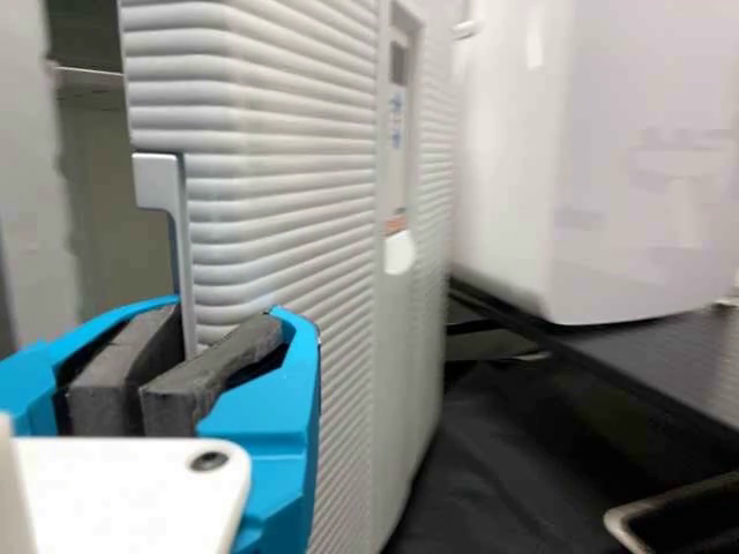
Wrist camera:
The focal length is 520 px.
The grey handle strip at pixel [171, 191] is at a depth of 0.13 m.
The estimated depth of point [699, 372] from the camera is 0.35 m.
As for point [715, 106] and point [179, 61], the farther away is point [715, 106].
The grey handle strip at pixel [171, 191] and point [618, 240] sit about 0.37 m from each other.
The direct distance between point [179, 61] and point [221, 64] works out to 0.01 m.
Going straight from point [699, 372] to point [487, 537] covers 0.20 m.
